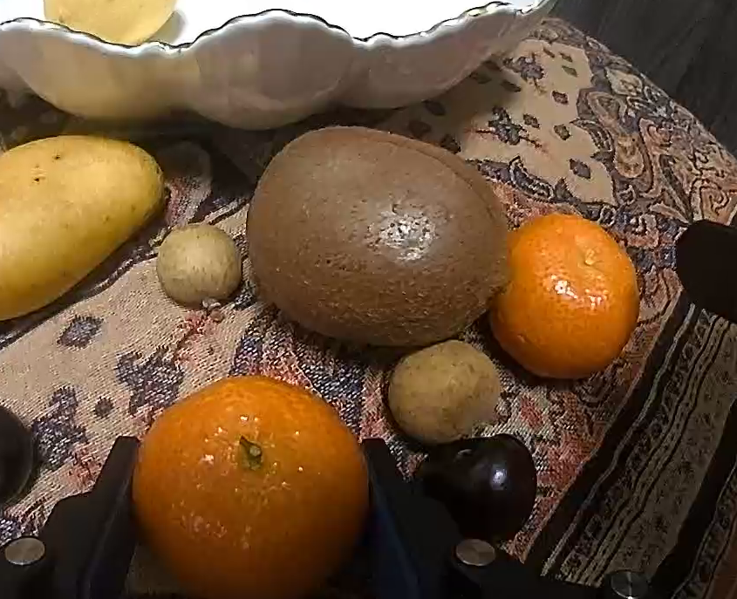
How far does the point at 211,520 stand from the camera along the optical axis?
3.25 inches

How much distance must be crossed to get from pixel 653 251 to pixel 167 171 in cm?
18.4

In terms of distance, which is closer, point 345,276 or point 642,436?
point 345,276

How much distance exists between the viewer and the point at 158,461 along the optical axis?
0.292ft

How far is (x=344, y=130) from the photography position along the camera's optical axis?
0.123 m

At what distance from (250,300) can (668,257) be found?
6.29 inches

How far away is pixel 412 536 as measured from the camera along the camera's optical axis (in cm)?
8.5

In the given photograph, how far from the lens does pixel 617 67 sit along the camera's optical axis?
271 mm

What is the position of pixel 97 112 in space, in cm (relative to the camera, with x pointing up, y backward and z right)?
(5.8, -13.9, -7.8)

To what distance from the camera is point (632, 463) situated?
0.140 m

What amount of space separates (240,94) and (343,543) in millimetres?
111

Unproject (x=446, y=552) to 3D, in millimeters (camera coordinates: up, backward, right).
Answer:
(-41, -81, 15)

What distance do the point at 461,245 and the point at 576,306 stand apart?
0.038m

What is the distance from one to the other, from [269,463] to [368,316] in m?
0.040

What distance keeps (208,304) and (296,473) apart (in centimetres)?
6.4

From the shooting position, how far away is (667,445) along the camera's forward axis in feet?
0.473

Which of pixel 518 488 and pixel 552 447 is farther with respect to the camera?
pixel 552 447

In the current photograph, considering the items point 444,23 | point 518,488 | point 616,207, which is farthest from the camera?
point 616,207

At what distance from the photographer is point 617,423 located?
0.146 meters

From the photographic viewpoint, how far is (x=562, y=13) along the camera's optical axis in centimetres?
38.8

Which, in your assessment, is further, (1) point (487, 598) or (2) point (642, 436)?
(2) point (642, 436)

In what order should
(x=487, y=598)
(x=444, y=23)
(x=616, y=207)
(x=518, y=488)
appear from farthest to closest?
1. (x=616, y=207)
2. (x=444, y=23)
3. (x=518, y=488)
4. (x=487, y=598)

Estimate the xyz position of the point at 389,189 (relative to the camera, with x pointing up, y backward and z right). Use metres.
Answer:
(0.023, -0.112, 0.005)
